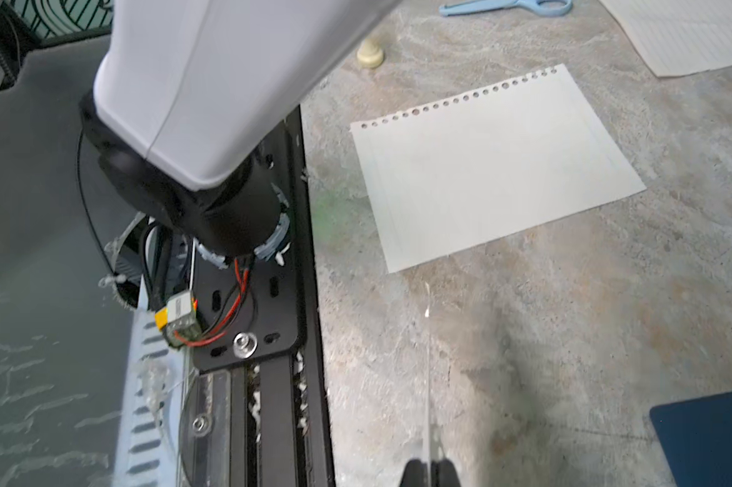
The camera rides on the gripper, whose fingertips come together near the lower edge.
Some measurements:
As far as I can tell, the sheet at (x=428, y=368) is 27.8 cm from the camera.
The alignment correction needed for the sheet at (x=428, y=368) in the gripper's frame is 0.5 cm to the right and 10.5 cm down.
